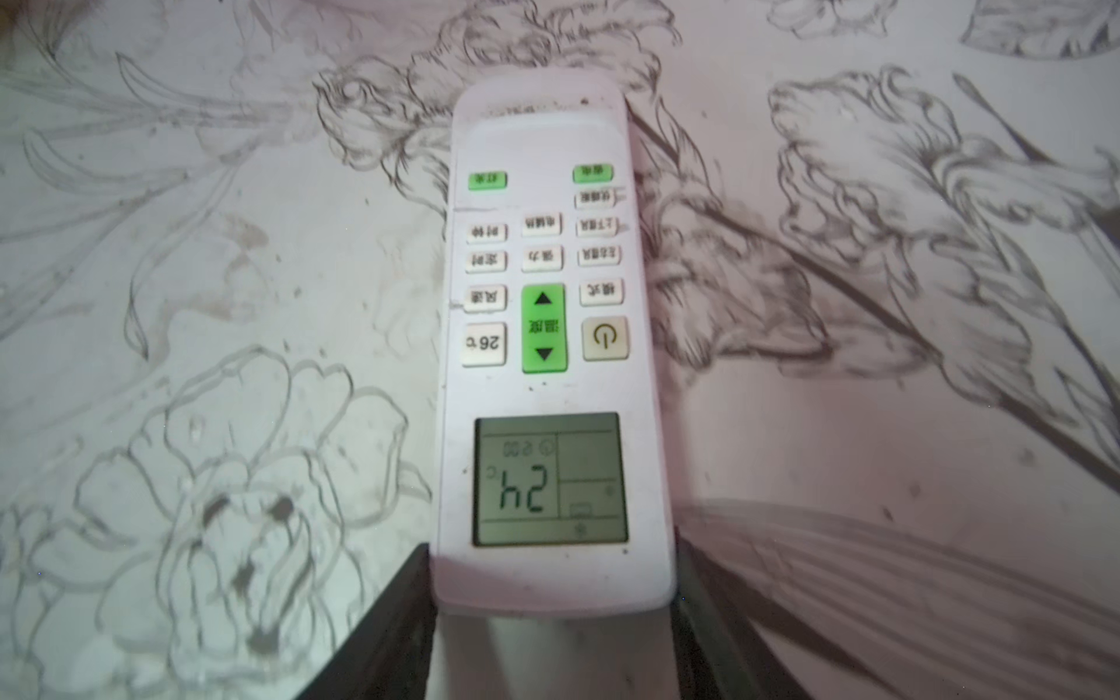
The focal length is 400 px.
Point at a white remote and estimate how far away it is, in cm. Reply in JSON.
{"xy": [554, 531], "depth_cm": 8.7}
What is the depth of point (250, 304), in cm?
12.8
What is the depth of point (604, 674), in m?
0.093
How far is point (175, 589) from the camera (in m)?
0.103
